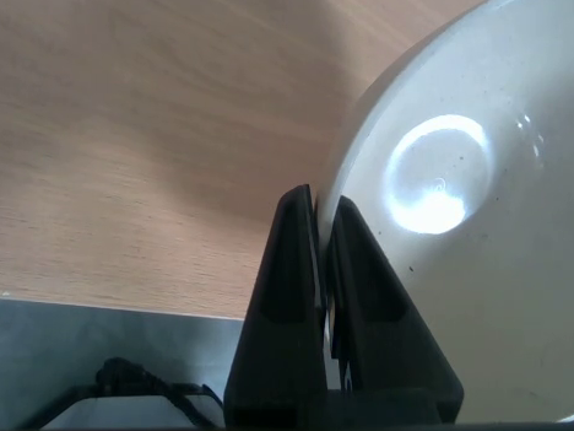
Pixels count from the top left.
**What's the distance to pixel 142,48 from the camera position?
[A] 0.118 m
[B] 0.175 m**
B

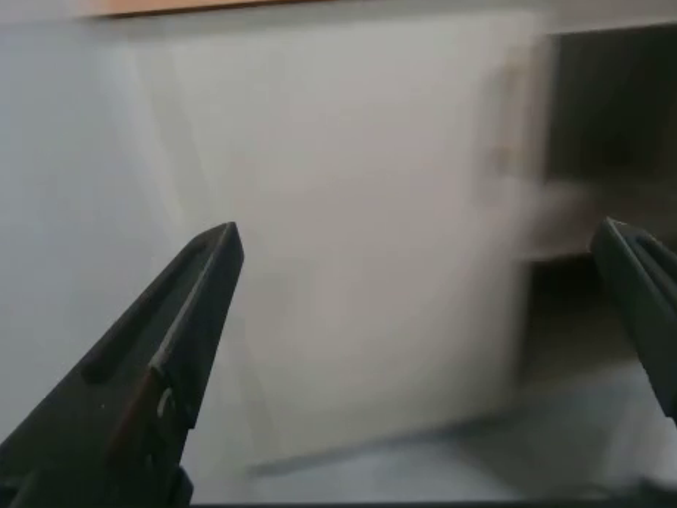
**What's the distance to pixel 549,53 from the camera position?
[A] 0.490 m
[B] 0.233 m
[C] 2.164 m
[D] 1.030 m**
A

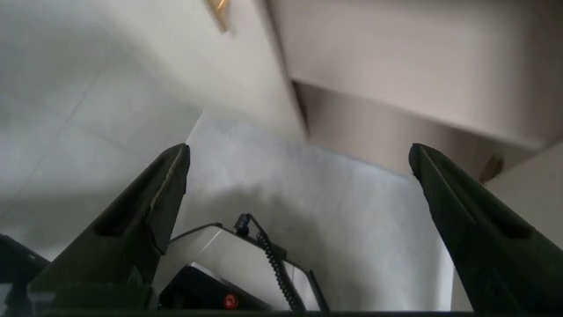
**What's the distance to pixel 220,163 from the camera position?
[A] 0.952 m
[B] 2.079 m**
A

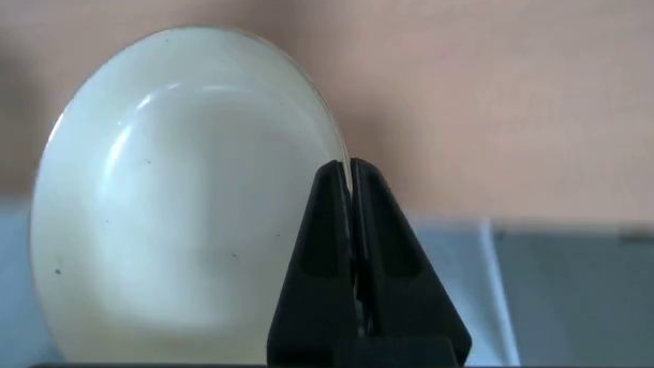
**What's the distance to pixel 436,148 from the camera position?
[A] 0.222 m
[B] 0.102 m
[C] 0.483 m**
A

